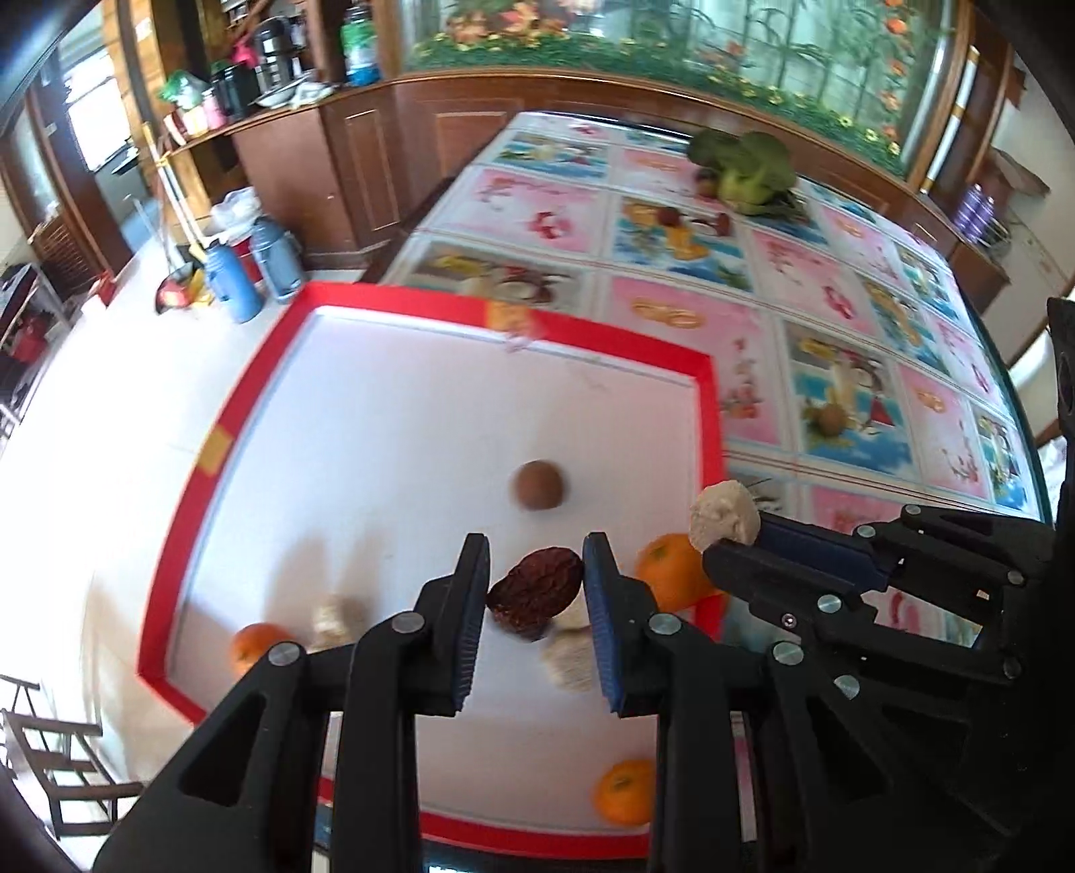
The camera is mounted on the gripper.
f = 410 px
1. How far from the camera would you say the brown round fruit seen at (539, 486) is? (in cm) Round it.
about 18 centimetres
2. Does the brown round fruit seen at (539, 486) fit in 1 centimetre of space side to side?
no
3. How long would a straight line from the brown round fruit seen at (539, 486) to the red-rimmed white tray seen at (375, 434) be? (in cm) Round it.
about 9 centimetres
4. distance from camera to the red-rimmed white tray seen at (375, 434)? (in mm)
about 206 millimetres
